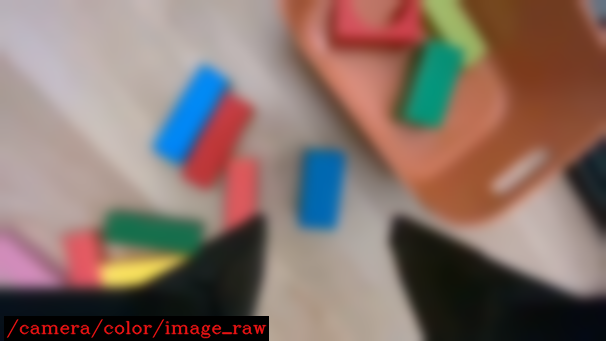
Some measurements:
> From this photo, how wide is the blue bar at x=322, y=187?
33 mm wide.
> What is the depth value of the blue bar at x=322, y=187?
Looks like 235 mm.
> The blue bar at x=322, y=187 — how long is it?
63 mm.
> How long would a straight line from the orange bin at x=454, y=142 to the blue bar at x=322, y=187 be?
I'd say 125 mm.
